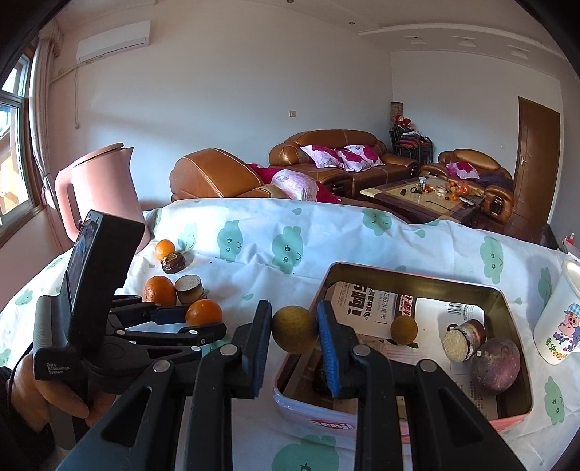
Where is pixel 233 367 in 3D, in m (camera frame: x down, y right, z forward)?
(0.047, -0.020, 0.068)

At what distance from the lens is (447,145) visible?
3.063 meters

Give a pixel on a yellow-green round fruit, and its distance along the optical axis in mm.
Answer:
[293, 334], 104 mm

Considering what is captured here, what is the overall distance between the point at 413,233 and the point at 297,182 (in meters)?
1.148

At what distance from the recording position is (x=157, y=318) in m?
0.178

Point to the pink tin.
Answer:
(509, 423)

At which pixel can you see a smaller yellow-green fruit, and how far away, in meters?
(403, 330), 0.169 meters

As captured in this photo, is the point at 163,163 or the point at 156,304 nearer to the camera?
the point at 156,304

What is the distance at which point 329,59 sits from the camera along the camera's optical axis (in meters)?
2.530

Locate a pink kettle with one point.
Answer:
(100, 188)

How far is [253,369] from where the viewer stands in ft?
0.221

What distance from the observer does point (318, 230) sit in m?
0.290

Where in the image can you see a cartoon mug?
(560, 319)

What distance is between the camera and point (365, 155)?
2725mm

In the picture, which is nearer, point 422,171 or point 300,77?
point 300,77

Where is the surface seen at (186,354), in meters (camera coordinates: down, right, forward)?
(0.077, -0.069, 0.120)

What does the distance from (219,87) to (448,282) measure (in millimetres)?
2602

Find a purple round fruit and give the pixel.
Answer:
(496, 365)

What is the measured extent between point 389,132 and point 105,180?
456.7cm

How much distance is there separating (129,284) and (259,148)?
2531 millimetres

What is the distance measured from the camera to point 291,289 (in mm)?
256

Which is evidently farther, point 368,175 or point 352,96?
point 352,96

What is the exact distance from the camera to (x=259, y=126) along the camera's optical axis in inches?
95.22
